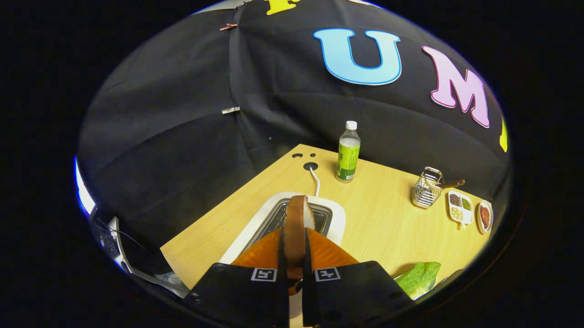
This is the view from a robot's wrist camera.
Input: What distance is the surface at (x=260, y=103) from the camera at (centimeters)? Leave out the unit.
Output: 73.2
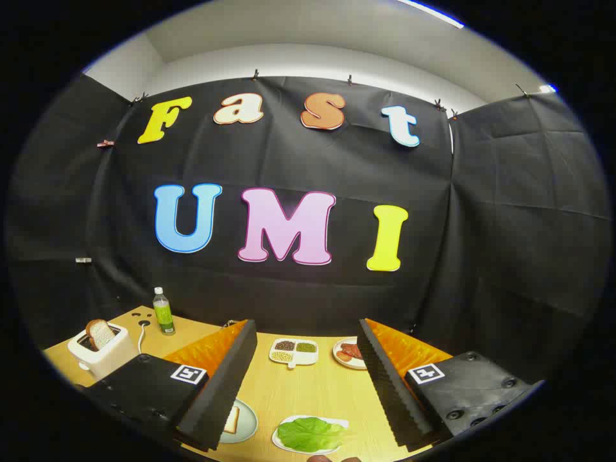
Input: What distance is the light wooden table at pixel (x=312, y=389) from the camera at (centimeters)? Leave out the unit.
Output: 40.6
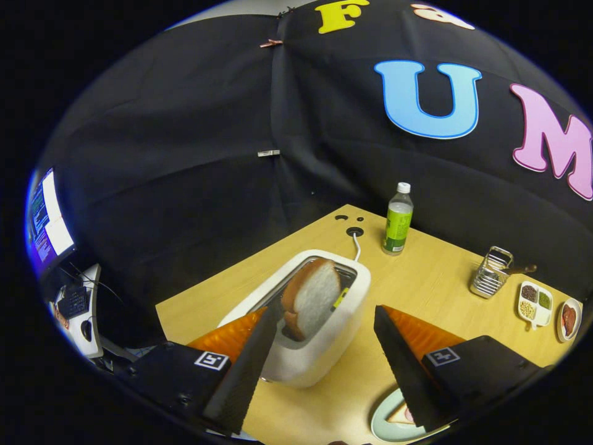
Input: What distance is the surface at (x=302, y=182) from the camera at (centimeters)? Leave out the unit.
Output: 97.5
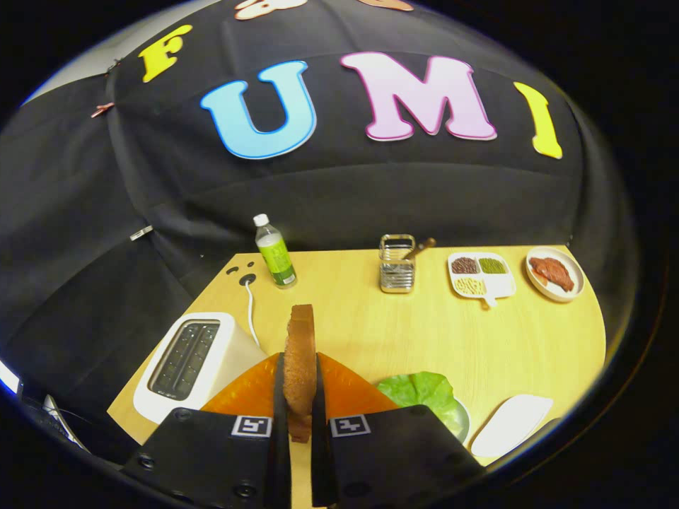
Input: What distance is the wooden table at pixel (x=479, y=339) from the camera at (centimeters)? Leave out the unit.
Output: 33.8
